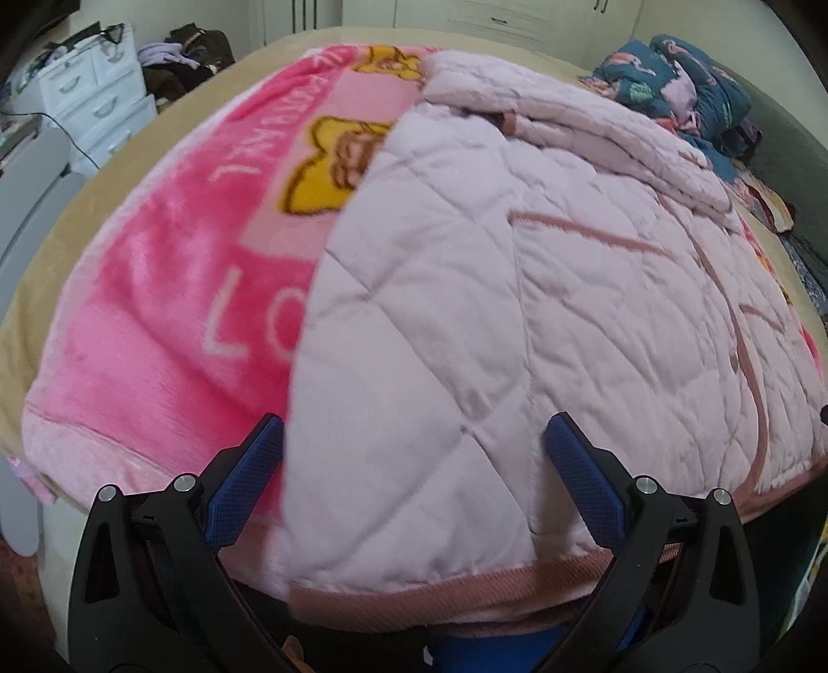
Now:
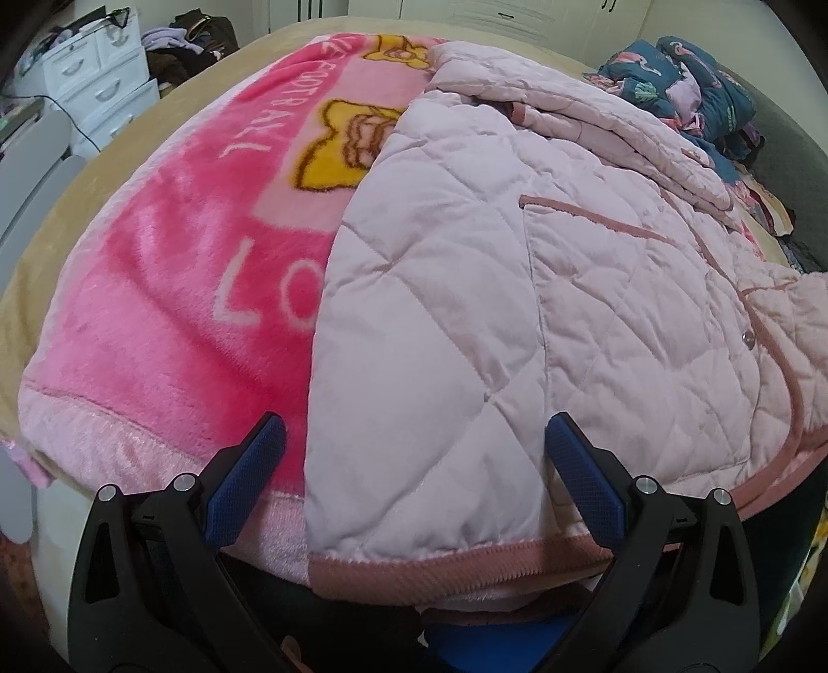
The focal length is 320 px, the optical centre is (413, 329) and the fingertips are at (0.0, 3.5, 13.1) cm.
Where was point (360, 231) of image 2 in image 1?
[342, 257]
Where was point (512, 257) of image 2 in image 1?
[497, 279]
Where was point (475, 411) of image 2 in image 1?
[452, 444]
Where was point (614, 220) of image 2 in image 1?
[608, 233]
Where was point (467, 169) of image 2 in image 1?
[453, 186]
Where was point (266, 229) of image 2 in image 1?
[254, 257]
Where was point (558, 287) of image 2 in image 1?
[546, 308]
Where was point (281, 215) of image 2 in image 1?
[269, 241]
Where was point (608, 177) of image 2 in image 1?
[602, 186]
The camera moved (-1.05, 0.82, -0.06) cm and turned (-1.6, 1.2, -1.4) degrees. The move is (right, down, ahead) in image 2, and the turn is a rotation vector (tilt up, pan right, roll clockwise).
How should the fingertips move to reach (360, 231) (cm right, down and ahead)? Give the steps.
In image 1: (342, 257)
Lens distortion: small
With the camera's turn undone = (342, 257) rotated by (1.6, -1.2, 1.4) degrees = (336, 245)
Parallax in x = 336 - 360 = -24 px
Pixels from centre = 336 - 413 = -77 px
Depth = (focal length * move right - pixels from centre * move ahead) / parallax = (320 * (-1.05) - (-77) * (-0.06)) / (-24) = (-336 - 4.62) / (-24) = -340.62 / (-24) = 14.2 cm
Right of the camera: about -2.5 cm
Down from the camera: about -4.6 cm
From the fingertips = (right, down, depth) - fingertips = (-2.5, -4.6, 14.2) - (0.0, 3.5, 13.1) = (-2.5, -8.1, 1.1) cm
Between the fingers? no
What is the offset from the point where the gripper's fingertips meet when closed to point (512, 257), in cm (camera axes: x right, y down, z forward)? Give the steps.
In image 1: (497, 279)
Lens distortion: too large to triangulate
Depth by eye: about 14.3 cm
Right of the camera: about 4.7 cm
Down from the camera: about -3.4 cm
From the fingertips = (right, down, depth) - fingertips = (4.7, -3.4, 14.3) - (0.0, 3.5, 13.1) = (4.7, -6.9, 1.2) cm
Between the fingers? no
